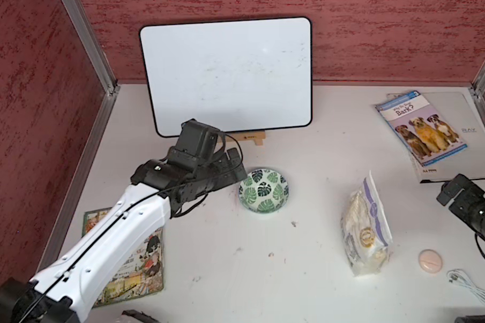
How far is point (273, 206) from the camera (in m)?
0.945
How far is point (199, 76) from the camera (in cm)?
97.1
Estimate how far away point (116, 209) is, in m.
0.513
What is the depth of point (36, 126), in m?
0.895
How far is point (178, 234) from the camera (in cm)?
90.9
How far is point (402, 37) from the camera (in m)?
1.134
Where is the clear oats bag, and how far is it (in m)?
(367, 237), 0.767 m
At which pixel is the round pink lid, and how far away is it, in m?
(430, 260), 0.871 m
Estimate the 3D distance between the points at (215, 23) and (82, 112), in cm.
50.8
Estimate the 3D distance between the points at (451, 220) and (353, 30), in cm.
61.6
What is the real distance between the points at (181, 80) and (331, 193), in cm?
48.0
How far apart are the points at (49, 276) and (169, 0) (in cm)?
78.8
